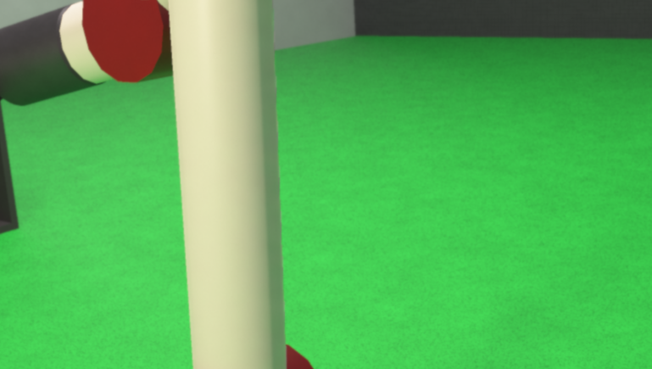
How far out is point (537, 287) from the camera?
118.9cm

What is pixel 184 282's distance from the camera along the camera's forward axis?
1.287 metres

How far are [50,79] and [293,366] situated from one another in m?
0.269

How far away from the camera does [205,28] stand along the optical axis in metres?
0.502

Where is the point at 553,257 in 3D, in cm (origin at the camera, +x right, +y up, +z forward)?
(32.1, -10.3, 130.0)

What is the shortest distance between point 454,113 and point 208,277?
198.7 centimetres

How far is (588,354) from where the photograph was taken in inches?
39.00

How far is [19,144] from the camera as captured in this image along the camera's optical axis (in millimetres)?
2387

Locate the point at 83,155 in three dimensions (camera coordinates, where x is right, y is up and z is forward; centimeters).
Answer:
(-57.7, 6.9, 219.9)

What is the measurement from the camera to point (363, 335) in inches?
42.31

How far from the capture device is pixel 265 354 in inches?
22.06

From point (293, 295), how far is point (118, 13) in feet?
2.199

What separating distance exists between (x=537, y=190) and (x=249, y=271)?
47.00 inches

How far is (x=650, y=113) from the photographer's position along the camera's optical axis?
2312 millimetres

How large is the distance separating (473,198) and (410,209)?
0.128 metres

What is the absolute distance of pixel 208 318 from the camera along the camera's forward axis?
1.806 feet

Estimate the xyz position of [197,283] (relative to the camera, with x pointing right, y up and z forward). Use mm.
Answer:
(-77, -59, 551)
